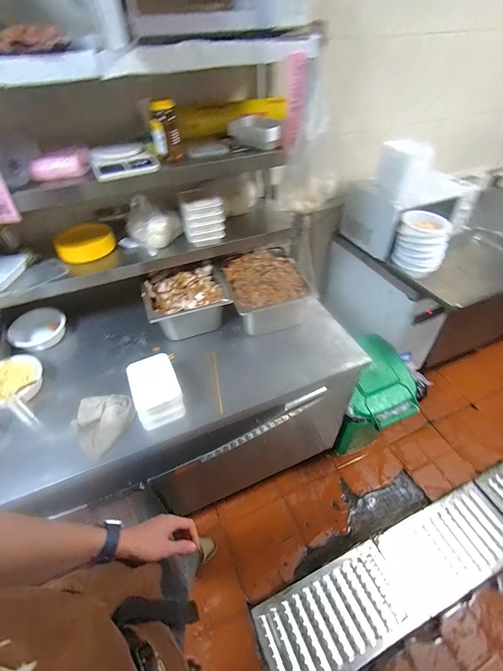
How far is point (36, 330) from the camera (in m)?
1.031
